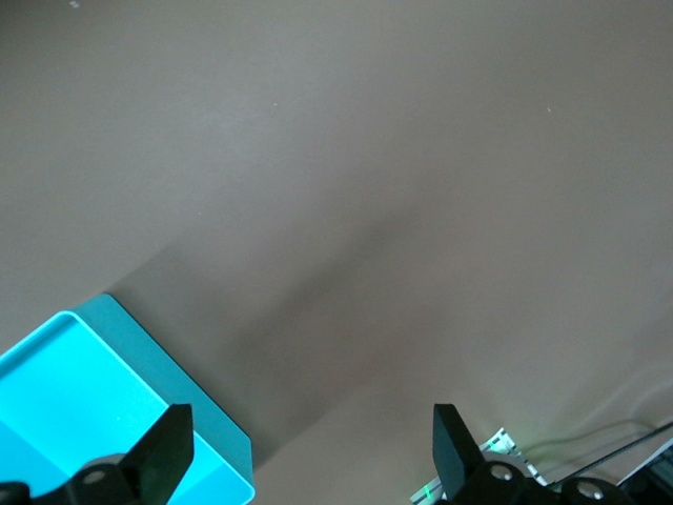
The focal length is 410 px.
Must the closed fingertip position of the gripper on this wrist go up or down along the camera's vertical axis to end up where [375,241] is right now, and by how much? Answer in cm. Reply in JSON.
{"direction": "up", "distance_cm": 8.4}

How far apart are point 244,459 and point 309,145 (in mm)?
423

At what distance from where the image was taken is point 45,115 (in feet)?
1.541

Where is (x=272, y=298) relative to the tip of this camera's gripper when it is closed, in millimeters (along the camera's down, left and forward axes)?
(-6, 82, 397)

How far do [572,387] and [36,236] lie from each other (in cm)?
82.2

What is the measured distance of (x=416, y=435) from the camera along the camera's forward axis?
0.650 m

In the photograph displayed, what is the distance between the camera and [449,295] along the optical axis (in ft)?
1.980

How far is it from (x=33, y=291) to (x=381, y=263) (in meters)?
0.452

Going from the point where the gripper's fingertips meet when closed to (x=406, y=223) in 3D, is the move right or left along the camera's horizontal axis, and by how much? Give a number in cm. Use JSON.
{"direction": "right", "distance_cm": 10.3}

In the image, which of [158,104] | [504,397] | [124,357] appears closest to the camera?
[124,357]

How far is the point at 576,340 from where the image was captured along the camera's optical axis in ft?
2.159

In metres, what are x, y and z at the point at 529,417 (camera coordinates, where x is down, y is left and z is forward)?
(0.268, -0.318, 0.678)

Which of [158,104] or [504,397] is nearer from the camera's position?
[158,104]

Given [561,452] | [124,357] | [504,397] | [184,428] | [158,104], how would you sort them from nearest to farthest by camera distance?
[184,428] → [124,357] → [158,104] → [504,397] → [561,452]

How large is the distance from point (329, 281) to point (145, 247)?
0.244 metres

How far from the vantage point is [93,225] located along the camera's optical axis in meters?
0.504

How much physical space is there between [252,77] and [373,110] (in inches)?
6.16

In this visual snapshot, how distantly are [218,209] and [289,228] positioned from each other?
3.73 inches

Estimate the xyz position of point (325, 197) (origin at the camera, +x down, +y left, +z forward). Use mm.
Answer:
(-79, 19, 542)

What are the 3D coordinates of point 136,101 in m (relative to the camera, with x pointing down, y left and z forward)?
(-0.185, 0.242, 0.481)

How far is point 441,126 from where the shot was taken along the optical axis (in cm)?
54.6

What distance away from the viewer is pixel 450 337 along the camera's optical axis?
62.0cm

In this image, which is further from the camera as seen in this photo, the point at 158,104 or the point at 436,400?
the point at 436,400

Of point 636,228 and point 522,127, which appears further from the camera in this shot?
point 636,228

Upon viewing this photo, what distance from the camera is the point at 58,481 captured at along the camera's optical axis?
0.562 meters

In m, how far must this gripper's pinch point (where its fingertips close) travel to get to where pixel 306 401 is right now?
0.469

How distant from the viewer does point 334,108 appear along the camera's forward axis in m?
0.519
